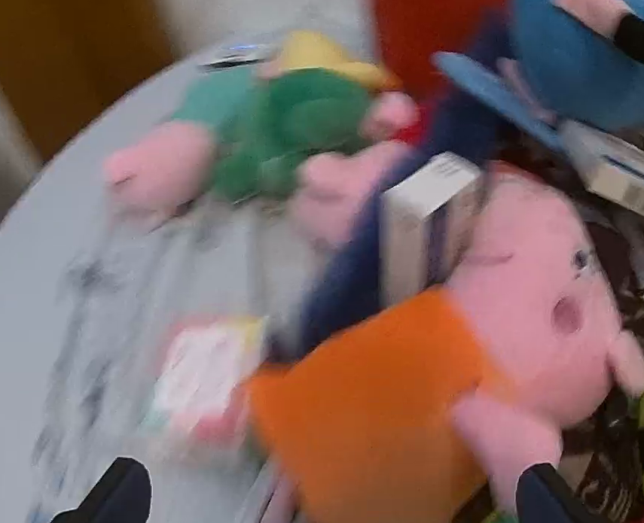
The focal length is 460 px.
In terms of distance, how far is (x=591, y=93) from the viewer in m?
0.191

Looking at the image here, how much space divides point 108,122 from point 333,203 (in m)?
0.429

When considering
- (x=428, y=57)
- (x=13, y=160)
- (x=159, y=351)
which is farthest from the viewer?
(x=13, y=160)

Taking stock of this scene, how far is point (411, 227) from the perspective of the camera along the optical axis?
181 millimetres

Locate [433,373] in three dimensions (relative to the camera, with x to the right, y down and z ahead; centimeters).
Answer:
(4.2, 4.1, 16.5)

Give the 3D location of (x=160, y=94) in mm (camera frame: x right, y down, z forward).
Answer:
(-218, -234, 580)

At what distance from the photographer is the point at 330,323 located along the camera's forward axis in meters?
0.236

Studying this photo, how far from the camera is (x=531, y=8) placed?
0.194 m

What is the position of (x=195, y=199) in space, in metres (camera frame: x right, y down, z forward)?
(-0.109, -0.056, 0.390)

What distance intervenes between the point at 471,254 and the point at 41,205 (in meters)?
0.475

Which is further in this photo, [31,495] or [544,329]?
[31,495]

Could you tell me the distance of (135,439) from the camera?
26.0 centimetres

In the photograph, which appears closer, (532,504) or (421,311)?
(532,504)

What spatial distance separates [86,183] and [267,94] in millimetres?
255

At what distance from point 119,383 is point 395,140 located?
251mm

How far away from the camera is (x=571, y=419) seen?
0.175 metres

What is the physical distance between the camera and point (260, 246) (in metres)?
0.350

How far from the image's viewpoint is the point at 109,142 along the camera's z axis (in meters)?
0.518

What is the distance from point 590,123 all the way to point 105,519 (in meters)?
0.266

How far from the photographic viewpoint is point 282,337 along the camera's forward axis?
27.6 cm

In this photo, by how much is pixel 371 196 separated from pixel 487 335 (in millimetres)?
118

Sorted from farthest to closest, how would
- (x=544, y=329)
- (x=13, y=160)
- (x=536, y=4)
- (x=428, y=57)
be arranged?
(x=13, y=160) > (x=428, y=57) > (x=536, y=4) > (x=544, y=329)

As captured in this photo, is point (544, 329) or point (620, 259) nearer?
point (544, 329)
